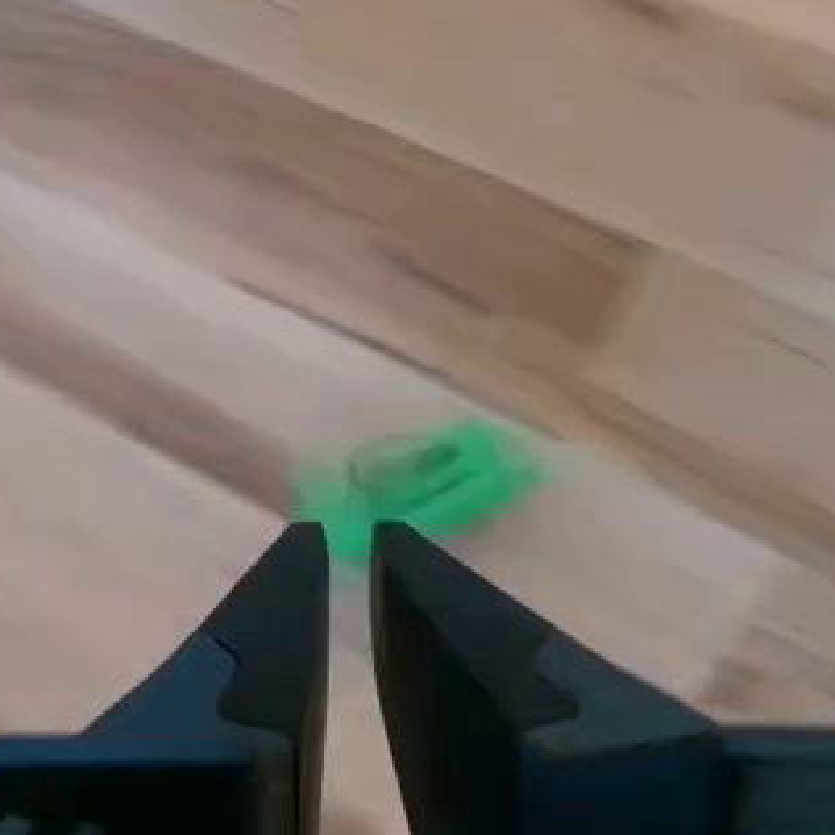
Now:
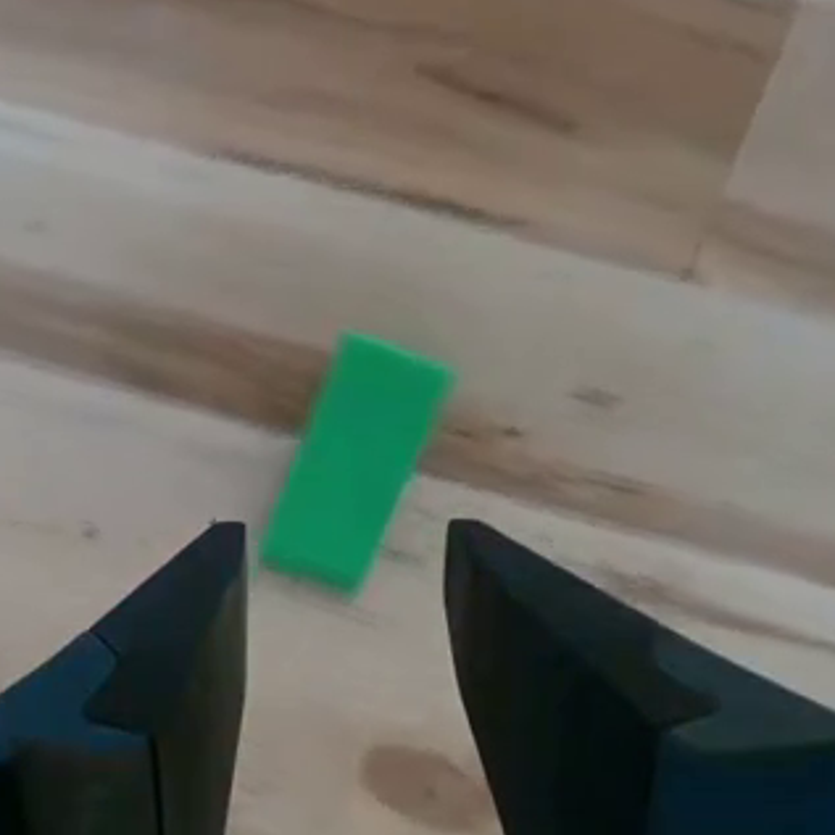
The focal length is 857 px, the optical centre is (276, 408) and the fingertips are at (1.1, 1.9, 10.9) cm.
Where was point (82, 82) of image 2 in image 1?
[160, 221]
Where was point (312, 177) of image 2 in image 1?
[297, 312]
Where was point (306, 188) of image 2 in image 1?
[296, 320]
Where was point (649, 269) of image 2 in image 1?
[530, 426]
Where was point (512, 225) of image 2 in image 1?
[433, 372]
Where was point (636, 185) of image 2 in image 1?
[526, 360]
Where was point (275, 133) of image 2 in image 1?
[280, 277]
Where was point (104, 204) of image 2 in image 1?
[158, 306]
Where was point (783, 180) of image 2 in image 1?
[636, 378]
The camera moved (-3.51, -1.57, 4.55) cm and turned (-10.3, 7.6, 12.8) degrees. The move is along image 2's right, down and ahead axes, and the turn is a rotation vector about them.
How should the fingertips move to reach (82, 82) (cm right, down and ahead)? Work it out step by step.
Match in image 1: (160, 221)
Lens distortion: small
Corrected for the turn = (160, 221) rotated by (10.3, -7.6, -12.8) degrees = (-29, 91)
Disparity in x = -29 − 82 = -111 px
Pixels from centre = -29 − 276 = -305 px
Depth = (focal length × move right − pixels from centre × move ahead) / disparity = (857 × (-3.51) − (-305) × 4.55) / (-111) = (-3008.07 − (-1387.75)) / (-111) = -1620.32 / (-111) = 14.6 cm
Right of the camera = (x − centre x) × depth / focal length = (82 − 276) × 14.6 / 857 = -3.3 cm
Down from the camera = (y − centre y) × depth / focal length = (82 − 408) × 14.6 / 857 = -5.6 cm
From the fingertips = (right, down, depth) − fingertips = (-3.3, -5.6, 14.6) − (1.1, 1.9, 10.9) = (-4.4, -7.5, 3.7) cm
If I closed now, would that point be between the fingertips? no
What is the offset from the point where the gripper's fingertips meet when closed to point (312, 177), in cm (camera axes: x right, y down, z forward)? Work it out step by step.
Match in image 1: (297, 312)
Lens distortion: small
Corrected for the turn = (297, 312) rotated by (10.3, -7.6, -12.8) degrees = (142, 161)
Disparity in x = 142 − 312 = -170 px
Pixels from centre = 142 − 276 = -134 px
Depth = (focal length × move right − pixels from centre × move ahead) / disparity = (857 × (-3.51) − (-134) × 4.55) / (-170) = (-3008.07 − (-609.7)) / (-170) = -2398.37 / (-170) = 14.1 cm
Right of the camera = (x − centre x) × depth / focal length = (312 − 276) × 14.1 / 857 = 0.6 cm
Down from the camera = (y − centre y) × depth / focal length = (177 − 408) × 14.1 / 857 = -3.8 cm
From the fingertips = (right, down, depth) − fingertips = (0.6, -3.8, 14.1) − (1.1, 1.9, 10.9) = (-0.5, -5.7, 3.2) cm
If I closed now, would that point be between the fingertips? no
